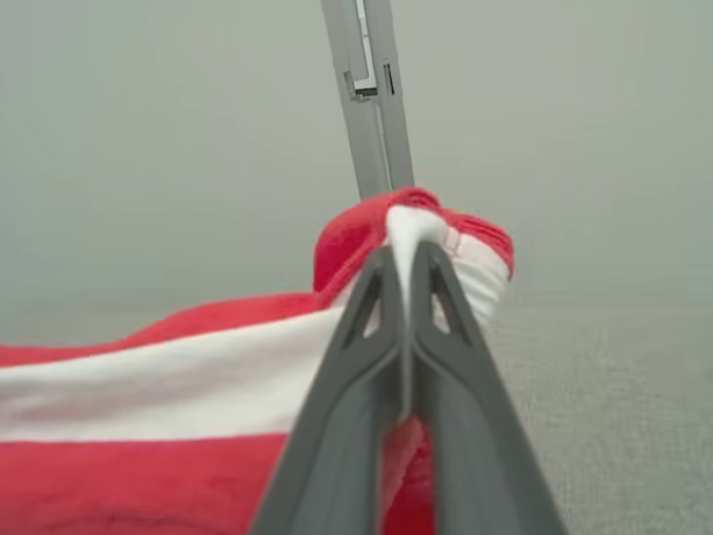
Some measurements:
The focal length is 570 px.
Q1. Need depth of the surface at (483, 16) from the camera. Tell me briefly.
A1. 591 mm or so.

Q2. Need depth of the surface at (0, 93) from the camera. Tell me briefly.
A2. 778 mm or so.

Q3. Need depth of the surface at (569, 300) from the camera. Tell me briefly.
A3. 724 mm or so.

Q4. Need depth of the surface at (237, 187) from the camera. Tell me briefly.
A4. 758 mm or so.

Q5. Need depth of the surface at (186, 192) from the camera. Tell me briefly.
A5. 781 mm or so.

